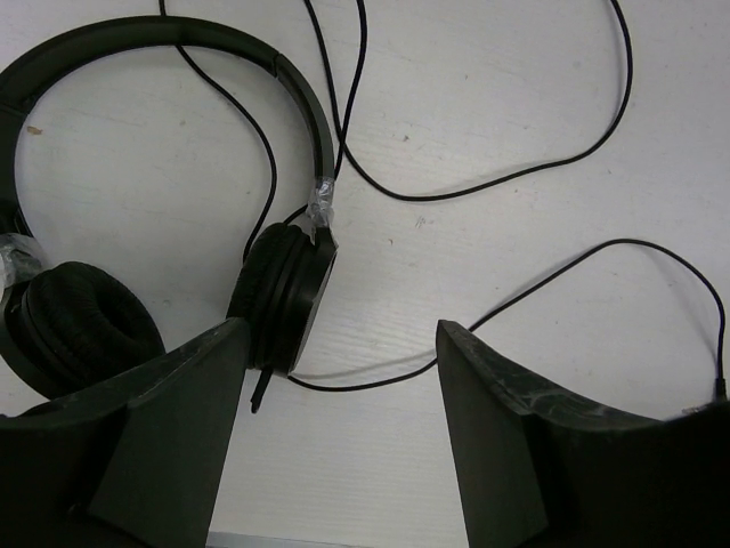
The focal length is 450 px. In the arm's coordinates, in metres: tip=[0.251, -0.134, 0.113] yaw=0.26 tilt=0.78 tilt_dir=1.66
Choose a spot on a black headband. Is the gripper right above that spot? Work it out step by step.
Black headband: at (171, 40)
Spot straight below the gripper: (326, 301)
Offset right in the picture ≈ -0.070 m
Offset up in the picture ≈ 0.121 m
Picture right, in the arm's axes = (cos(yaw), sin(yaw)) = (cos(0.26), sin(0.26)) = (0.966, 0.257)
Picture up, in the arm's axes = (-sin(yaw), cos(yaw)) = (-0.257, 0.966)
Move = offset right * picture right + offset up * picture up = -0.070 * (0.966, 0.257) + 0.121 * (-0.257, 0.966) = (-0.099, 0.099) m
Target = tip + move = (0.251, -0.134) + (-0.099, 0.099) = (0.152, -0.035) m
Length of the move = sqrt((-0.099)^2 + 0.099^2) = 0.140 m
Lined up (within 0.02 m)? 0.140 >= 0.02, so no
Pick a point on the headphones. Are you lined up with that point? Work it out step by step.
Headphones: at (280, 285)
Spot straight below the gripper: (326, 301)
Offset right in the picture ≈ -0.020 m
Offset up in the picture ≈ 0.010 m
Picture right, in the arm's axes = (cos(yaw), sin(yaw)) = (cos(0.26), sin(0.26)) = (0.966, 0.257)
Picture up, in the arm's axes = (-sin(yaw), cos(yaw)) = (-0.257, 0.966)
Move = offset right * picture right + offset up * picture up = -0.020 * (0.966, 0.257) + 0.010 * (-0.257, 0.966) = (-0.022, 0.005) m
Target = tip + move = (0.251, -0.134) + (-0.022, 0.005) = (0.229, -0.129) m
Length of the move = sqrt((-0.022)^2 + 0.005^2) = 0.023 m
Lined up (within 0.02 m)? 0.023 >= 0.02, so no
